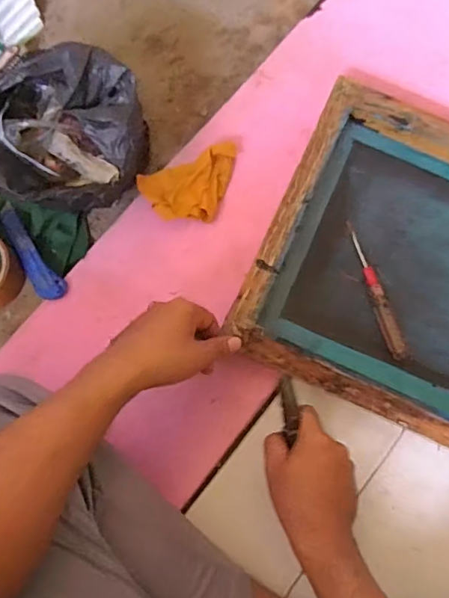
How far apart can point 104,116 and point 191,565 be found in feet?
1.425

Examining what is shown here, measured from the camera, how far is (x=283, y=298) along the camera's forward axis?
0.599 meters

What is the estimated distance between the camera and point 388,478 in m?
0.571

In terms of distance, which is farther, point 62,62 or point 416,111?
point 416,111

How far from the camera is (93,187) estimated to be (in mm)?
526

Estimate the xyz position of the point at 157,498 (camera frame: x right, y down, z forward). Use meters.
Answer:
(-0.062, 0.185, 0.491)

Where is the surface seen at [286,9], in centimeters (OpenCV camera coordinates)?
(8.5, -39.6, 69.3)

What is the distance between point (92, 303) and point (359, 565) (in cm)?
37.7

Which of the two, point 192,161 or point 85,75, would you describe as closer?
point 85,75

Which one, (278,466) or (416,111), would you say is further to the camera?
(416,111)

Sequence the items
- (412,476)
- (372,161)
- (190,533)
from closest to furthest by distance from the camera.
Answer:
(190,533) < (412,476) < (372,161)

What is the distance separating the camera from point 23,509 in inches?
14.51

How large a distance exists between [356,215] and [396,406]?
0.743 feet

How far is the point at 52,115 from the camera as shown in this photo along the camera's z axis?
21.68 inches

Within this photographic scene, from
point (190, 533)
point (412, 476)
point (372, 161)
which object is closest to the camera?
point (190, 533)

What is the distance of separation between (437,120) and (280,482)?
0.462 meters

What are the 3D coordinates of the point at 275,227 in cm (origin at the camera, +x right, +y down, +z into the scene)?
(5.8, -8.2, 58.9)

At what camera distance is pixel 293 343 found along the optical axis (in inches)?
22.72

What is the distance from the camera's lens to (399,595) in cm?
55.8

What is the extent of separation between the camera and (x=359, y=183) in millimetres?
636

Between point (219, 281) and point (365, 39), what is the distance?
14.67 inches

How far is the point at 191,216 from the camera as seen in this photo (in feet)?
2.008

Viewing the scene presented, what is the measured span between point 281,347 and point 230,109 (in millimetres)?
310
